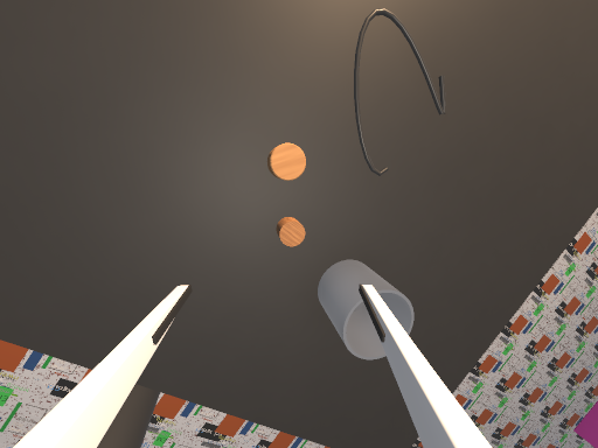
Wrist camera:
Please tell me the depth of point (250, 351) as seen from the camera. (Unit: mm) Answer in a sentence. The image puts point (250, 351) at a depth of 307 mm.
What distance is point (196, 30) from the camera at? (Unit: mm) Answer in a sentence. The camera's distance to point (196, 30) comes out to 220 mm.
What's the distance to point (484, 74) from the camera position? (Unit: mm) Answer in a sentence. Point (484, 74) sits 296 mm from the camera.
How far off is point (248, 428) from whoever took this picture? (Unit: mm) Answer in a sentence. The camera's distance to point (248, 428) comes out to 1163 mm.
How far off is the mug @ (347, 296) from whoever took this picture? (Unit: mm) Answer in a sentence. Relative to the camera, the mug @ (347, 296) sits at a depth of 245 mm.
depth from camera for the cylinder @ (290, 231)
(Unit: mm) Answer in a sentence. From the lens, the cylinder @ (290, 231) is about 258 mm away.
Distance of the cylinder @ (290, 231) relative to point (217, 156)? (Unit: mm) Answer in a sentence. As the crow flies, point (217, 156) to the cylinder @ (290, 231) is 106 mm.
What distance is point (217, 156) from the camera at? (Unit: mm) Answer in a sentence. The camera's distance to point (217, 156) comes out to 248 mm.
